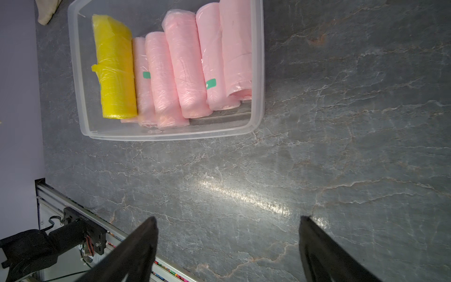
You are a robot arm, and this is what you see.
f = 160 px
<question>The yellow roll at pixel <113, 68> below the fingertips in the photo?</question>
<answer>no</answer>
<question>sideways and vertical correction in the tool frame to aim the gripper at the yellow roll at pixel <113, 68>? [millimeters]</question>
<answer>167 millimeters to the left / 69 millimeters up</answer>
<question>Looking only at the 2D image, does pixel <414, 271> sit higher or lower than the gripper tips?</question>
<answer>lower</answer>
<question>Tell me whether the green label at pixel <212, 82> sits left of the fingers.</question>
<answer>yes</answer>
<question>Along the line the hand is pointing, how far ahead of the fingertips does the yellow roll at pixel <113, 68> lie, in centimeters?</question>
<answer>18.3 centimeters</answer>
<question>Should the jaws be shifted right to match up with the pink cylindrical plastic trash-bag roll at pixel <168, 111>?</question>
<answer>no</answer>
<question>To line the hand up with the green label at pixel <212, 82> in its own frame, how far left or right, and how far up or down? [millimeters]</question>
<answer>21 millimeters to the left / 54 millimeters up</answer>
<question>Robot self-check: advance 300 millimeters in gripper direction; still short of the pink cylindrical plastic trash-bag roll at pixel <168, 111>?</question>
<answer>no</answer>
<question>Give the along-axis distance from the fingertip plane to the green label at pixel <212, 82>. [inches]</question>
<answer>6.2 inches</answer>
